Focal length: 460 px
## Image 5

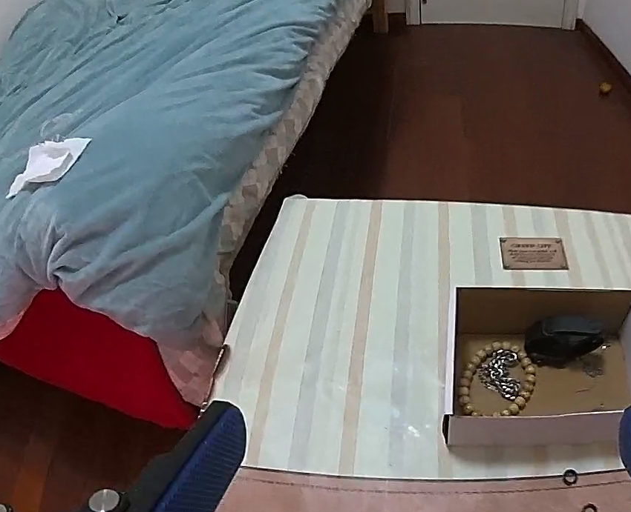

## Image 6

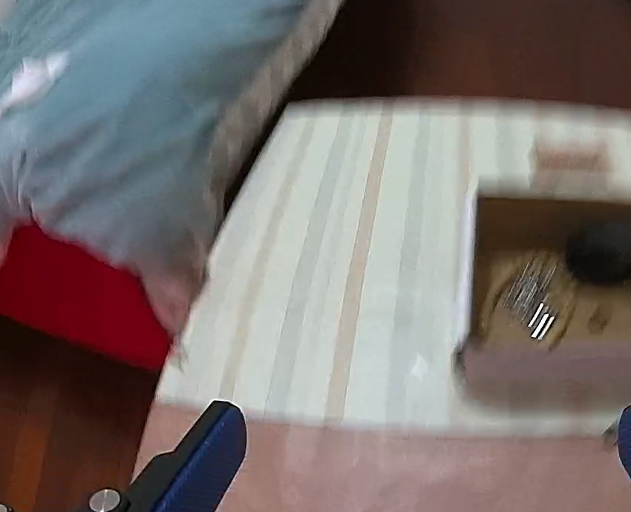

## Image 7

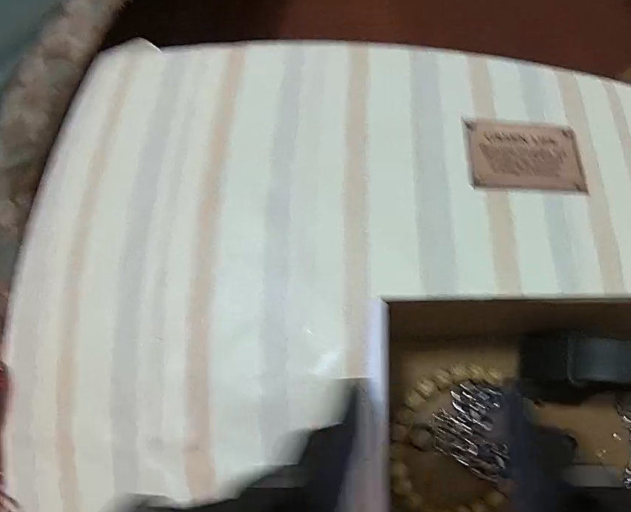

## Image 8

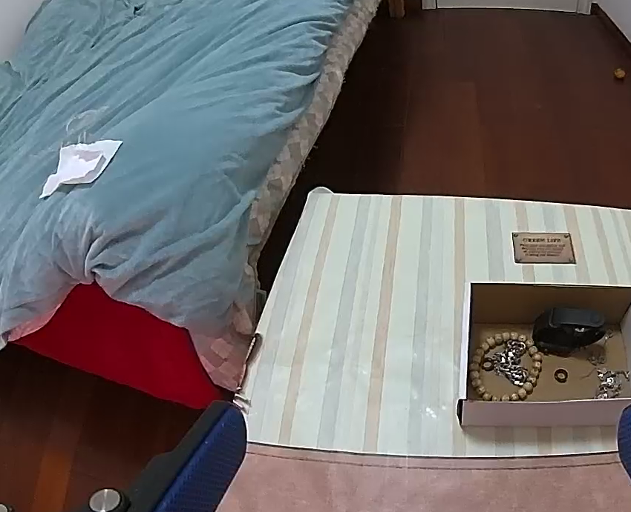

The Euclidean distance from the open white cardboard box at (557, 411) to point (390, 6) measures 92.2 in.
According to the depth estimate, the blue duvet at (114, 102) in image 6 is 15.7 in from the camera.
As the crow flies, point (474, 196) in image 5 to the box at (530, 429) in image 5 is 39.0 in.
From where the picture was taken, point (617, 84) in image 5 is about 60.4 in away.
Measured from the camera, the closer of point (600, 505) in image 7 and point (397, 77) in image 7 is point (600, 505) in image 7.
